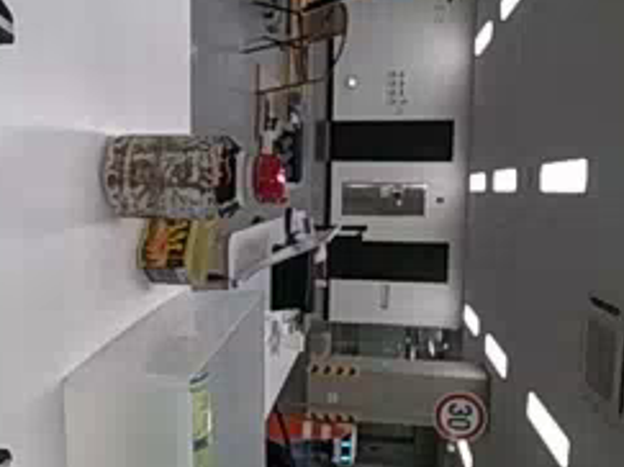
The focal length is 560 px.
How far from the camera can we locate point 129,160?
40.2 centimetres

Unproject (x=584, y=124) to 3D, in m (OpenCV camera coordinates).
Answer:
(2.151, -0.865, 4.537)

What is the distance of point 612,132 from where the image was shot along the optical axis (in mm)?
4068

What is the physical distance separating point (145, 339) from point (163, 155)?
145 mm

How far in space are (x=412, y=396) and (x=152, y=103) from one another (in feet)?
25.931

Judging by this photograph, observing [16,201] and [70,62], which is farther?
[70,62]

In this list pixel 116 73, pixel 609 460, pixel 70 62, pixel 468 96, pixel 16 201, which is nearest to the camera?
pixel 16 201

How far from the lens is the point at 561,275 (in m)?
4.900

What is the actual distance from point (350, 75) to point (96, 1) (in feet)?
24.529

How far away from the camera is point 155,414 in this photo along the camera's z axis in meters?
0.341

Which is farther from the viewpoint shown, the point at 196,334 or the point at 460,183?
the point at 460,183

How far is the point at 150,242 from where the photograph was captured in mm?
480

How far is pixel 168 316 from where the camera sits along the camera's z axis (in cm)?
49.5

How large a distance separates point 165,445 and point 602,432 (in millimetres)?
4523

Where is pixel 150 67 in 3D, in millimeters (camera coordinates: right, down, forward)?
(-147, -150, 499)

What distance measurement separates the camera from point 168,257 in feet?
1.558

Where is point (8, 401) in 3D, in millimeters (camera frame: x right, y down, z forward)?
(-172, 96, 302)

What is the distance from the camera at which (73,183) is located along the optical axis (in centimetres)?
36.8

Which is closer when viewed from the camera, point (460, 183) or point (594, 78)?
point (594, 78)

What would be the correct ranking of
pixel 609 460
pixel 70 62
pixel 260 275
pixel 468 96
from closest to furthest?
pixel 70 62 → pixel 260 275 → pixel 609 460 → pixel 468 96

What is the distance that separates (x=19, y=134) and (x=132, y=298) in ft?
0.625

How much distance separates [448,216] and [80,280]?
25.207 feet

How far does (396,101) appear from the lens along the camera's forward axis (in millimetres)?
7568
